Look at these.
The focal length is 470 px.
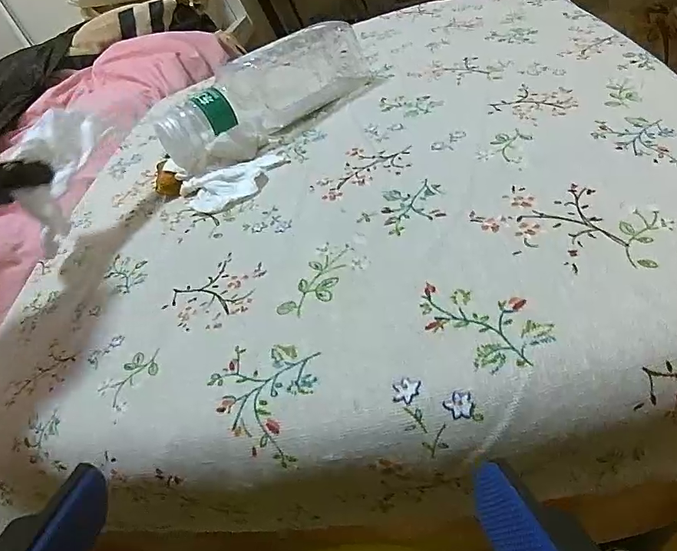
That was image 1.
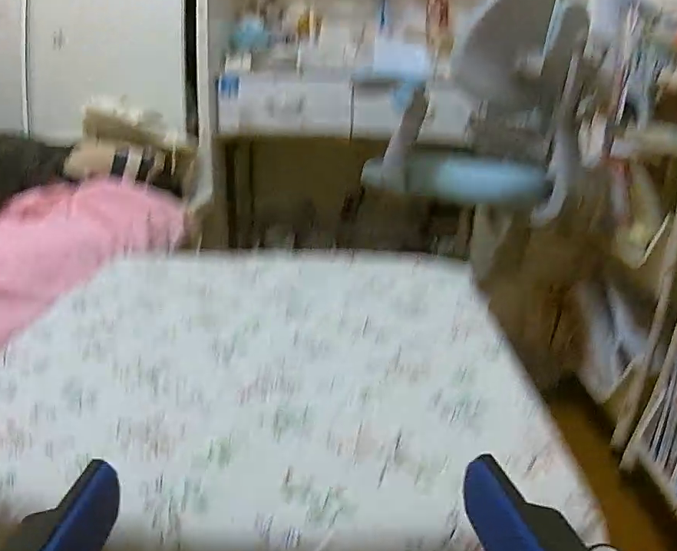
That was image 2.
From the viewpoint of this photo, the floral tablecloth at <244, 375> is 377 mm away.
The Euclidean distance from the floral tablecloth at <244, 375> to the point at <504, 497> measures 312 mm.
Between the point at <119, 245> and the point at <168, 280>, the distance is 215 mm.
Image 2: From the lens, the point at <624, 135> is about 907 mm away.
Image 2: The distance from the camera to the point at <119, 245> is 727 mm.
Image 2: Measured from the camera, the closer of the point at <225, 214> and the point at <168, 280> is the point at <168, 280>.
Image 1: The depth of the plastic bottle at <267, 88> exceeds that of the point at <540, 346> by 173 mm.
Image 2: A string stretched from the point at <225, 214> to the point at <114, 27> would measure 749 mm.
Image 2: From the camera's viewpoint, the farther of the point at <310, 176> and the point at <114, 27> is the point at <310, 176>.
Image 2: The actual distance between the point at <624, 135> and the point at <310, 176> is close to 1288 mm.
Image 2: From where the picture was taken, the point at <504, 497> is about 89 mm away.
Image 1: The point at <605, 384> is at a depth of 125 mm.
